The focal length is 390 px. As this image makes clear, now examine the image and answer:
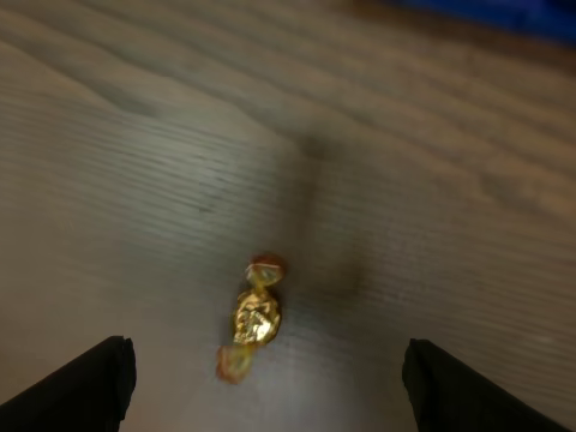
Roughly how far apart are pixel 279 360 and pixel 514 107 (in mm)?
161

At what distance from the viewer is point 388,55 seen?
18.2cm

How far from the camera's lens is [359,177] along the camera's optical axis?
0.606 ft

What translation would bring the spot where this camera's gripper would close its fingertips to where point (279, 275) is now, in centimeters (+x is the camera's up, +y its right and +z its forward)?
(0.4, -0.1, 8.6)

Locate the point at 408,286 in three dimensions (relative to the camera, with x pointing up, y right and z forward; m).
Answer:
(-0.033, 0.057, 0.187)

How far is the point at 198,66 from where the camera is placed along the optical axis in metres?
0.182

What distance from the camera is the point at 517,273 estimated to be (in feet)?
0.614

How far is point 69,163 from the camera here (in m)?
0.184

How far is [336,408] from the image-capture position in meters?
0.190

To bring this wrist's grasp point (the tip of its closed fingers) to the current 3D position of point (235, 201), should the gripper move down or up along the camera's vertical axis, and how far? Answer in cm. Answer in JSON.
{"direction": "up", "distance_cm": 3.9}

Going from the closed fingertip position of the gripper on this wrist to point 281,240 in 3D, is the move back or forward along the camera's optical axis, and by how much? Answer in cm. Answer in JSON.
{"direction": "forward", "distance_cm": 8.7}

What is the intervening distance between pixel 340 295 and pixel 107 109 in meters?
0.141

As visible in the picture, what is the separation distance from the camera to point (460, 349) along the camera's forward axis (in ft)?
0.620

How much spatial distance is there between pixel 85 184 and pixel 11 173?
37mm

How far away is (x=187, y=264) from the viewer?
186 mm

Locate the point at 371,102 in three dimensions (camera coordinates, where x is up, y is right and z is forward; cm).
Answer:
(5.2, 3.8, 18.3)

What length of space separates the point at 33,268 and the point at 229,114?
121 mm

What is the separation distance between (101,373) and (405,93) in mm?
165

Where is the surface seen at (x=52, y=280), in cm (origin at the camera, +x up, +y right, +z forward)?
(-3.1, -11.5, 18.6)

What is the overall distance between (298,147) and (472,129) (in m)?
0.081

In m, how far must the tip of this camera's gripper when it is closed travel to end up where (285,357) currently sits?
0.096

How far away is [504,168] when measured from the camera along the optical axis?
0.185 m
